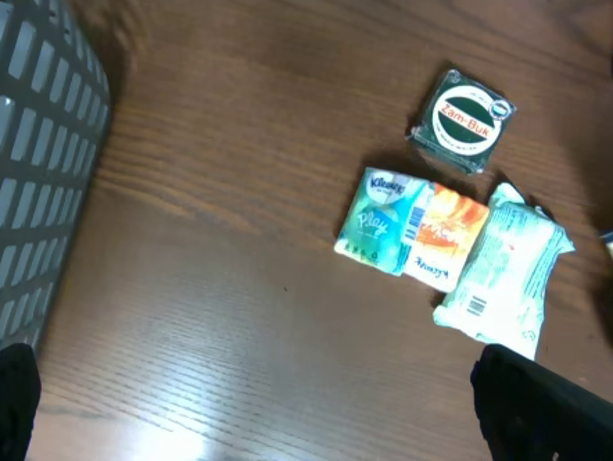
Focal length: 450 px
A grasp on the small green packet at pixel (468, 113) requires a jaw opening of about 63 millimeters.
